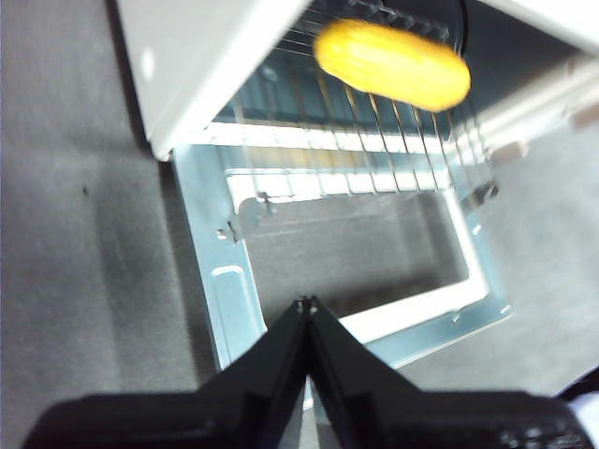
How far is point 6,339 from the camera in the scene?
0.672 ft

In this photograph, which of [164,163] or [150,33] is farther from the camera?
[164,163]

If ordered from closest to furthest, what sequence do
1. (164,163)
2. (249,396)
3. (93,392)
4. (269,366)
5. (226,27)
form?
(249,396) → (269,366) → (226,27) → (93,392) → (164,163)

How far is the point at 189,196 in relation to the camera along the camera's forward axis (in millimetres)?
239

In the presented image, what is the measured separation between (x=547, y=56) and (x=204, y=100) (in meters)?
0.279

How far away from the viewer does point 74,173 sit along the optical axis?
247mm

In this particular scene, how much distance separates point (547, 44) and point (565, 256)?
14.07 inches

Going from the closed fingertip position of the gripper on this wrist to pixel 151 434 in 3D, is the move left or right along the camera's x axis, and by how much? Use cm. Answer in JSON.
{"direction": "left", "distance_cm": 2.0}

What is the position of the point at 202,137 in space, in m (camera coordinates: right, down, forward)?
(-0.062, -0.053, 0.255)

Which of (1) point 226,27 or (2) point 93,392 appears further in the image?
(2) point 93,392

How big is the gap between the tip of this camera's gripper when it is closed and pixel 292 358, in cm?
2.9

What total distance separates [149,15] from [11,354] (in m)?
0.182

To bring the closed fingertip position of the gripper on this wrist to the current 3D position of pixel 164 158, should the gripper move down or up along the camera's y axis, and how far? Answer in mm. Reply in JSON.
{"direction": "up", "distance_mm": 70}

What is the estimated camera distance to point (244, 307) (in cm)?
23.8

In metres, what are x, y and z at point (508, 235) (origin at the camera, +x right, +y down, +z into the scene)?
(0.244, 0.012, 0.514)

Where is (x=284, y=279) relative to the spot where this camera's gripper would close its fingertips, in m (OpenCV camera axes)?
(-0.017, 0.010, 0.185)

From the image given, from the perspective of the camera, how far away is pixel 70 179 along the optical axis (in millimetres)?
245

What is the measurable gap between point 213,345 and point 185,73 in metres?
0.136

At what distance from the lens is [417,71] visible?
0.297 m

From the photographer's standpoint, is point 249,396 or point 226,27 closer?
point 249,396

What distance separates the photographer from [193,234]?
233 millimetres

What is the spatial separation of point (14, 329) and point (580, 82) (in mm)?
397

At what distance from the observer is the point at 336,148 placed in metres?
0.335

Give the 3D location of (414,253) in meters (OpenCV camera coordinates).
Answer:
(0.101, 0.027, 0.401)

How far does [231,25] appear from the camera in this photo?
16.3cm

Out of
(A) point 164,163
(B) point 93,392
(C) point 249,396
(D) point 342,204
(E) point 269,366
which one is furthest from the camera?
(D) point 342,204

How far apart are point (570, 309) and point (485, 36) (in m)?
0.374
